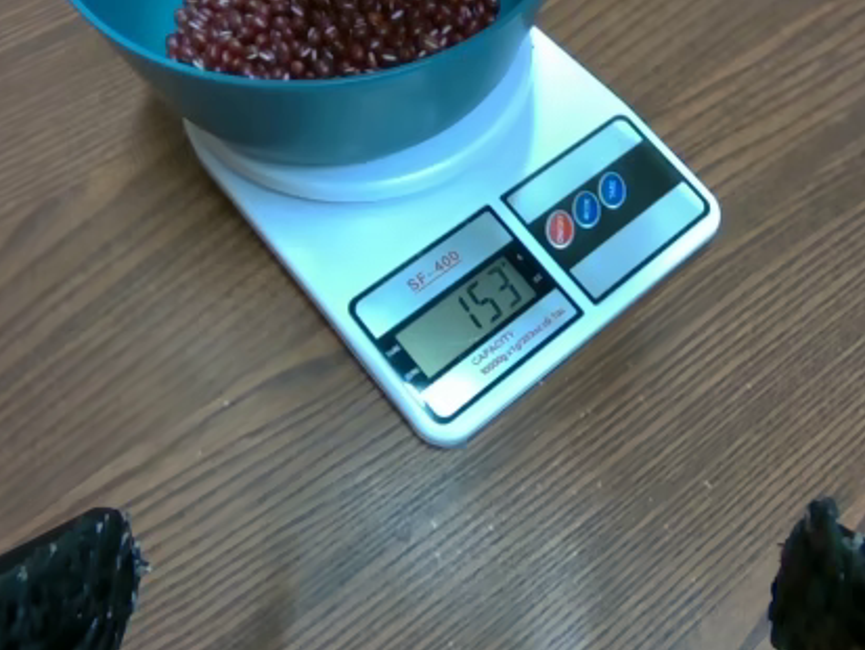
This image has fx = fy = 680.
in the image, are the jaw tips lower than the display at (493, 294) Yes.
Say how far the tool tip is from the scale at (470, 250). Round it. 7 inches.
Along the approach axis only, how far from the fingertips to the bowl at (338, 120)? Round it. 5 inches.
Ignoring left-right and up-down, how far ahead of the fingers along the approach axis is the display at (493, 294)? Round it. 6 inches.
